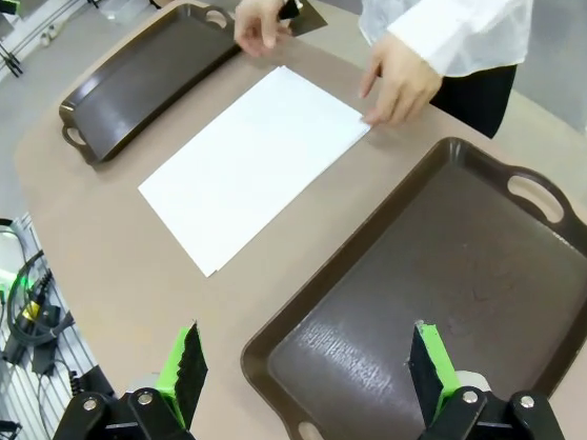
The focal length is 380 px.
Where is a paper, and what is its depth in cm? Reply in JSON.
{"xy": [252, 160], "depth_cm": 54.0}
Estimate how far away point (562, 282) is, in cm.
36.9
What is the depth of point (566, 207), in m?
0.382
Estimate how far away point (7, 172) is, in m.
2.152
